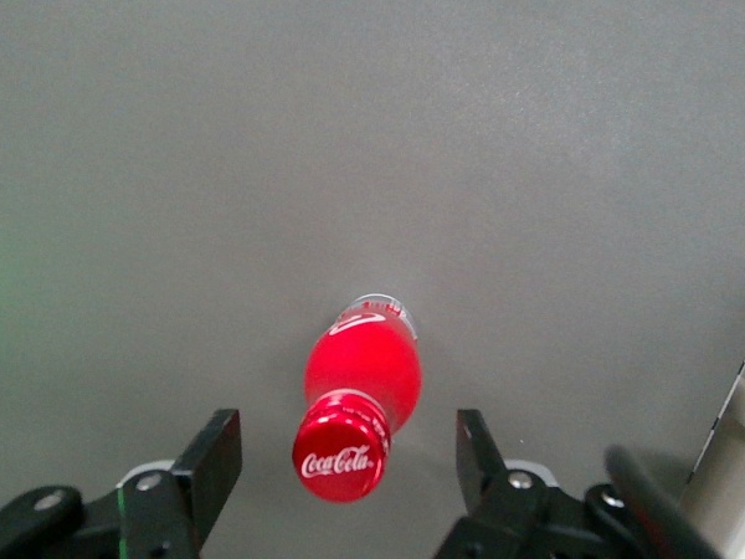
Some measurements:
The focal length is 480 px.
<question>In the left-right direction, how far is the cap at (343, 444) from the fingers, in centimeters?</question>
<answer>Right: 0.2cm</answer>
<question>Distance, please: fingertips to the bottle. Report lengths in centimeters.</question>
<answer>2.1cm</answer>
